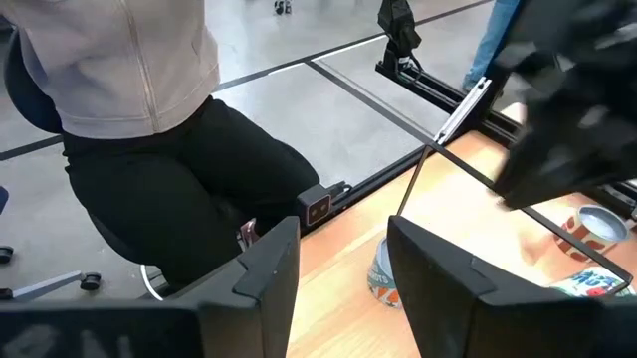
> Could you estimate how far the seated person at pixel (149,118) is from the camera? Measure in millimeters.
683
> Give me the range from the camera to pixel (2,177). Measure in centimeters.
155.7
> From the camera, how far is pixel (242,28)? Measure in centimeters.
302.3
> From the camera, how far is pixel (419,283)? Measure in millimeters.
83
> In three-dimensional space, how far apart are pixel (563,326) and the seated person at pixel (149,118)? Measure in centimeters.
76.6
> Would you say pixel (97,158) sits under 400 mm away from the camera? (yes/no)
no
